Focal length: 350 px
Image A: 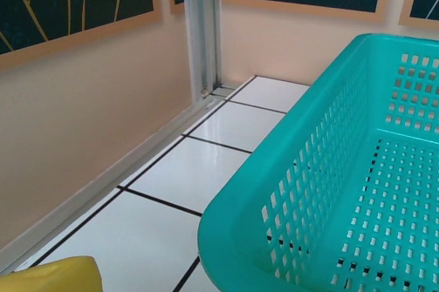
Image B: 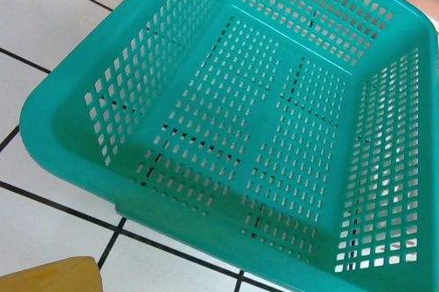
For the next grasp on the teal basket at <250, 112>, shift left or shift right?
Left.
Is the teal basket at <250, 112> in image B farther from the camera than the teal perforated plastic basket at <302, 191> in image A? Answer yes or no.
Yes.
